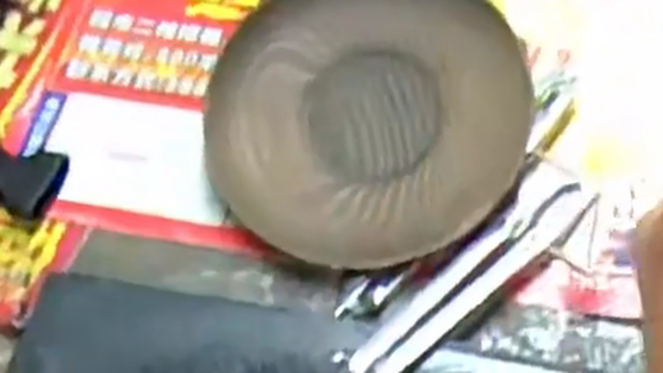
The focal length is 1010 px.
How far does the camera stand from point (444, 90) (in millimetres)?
365

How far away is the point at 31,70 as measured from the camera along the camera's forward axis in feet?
1.373

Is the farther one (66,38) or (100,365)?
(66,38)

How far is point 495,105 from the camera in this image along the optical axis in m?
0.356

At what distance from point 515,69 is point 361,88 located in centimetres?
5.7

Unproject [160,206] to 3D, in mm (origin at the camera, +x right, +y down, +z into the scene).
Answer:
(-63, 7, 377)

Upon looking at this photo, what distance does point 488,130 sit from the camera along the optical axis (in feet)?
1.159

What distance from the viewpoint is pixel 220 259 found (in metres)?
0.362

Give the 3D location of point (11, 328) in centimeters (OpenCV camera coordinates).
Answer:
(-10.9, 4.9, 35.3)

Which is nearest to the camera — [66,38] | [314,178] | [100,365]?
[100,365]

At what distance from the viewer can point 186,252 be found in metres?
0.366

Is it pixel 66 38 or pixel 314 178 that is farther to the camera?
pixel 66 38

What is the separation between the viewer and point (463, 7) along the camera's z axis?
1.215 feet

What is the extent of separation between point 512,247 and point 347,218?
2.30 inches

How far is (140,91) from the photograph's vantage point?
0.408m

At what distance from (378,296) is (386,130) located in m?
0.064

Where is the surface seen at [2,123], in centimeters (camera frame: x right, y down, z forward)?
(-12.7, -2.4, 40.3)

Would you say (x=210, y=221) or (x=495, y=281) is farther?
(x=210, y=221)

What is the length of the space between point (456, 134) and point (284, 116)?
65 millimetres

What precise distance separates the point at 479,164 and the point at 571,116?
4.8cm

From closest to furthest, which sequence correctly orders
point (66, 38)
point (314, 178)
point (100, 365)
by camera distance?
point (100, 365) < point (314, 178) < point (66, 38)

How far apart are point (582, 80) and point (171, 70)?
0.162 m

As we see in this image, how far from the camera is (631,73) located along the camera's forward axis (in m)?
0.381
